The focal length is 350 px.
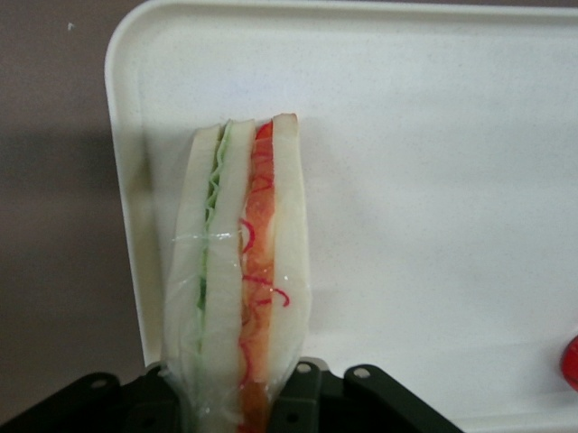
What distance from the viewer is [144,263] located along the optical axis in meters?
0.185

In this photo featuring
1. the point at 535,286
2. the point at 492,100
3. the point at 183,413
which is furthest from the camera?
the point at 535,286

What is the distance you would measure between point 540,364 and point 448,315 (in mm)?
79

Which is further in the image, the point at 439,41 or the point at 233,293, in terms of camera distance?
the point at 439,41

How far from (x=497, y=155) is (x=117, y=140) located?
0.192 m

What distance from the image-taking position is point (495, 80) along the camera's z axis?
174 mm

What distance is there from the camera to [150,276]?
18.7 cm

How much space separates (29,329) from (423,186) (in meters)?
0.228

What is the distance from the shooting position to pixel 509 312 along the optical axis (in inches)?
8.37

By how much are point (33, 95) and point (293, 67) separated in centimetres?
12.0

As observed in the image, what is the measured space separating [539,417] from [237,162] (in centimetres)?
26.6

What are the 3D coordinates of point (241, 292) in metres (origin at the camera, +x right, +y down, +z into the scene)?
(-0.016, 0.022, 0.110)

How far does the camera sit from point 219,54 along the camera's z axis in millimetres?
159

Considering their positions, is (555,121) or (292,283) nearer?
(292,283)

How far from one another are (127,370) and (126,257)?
7.1 cm

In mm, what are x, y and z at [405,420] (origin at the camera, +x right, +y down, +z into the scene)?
(29, 52, 90)

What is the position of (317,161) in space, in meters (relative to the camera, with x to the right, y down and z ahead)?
(0.013, -0.030, 0.177)

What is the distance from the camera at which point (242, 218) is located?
0.123 meters

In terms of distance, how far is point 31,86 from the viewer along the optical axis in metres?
0.159

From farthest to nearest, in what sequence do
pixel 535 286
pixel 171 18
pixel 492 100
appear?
pixel 535 286, pixel 492 100, pixel 171 18

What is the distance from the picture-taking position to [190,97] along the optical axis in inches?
6.42

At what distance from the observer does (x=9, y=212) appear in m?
0.173

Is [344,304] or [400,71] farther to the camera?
[344,304]
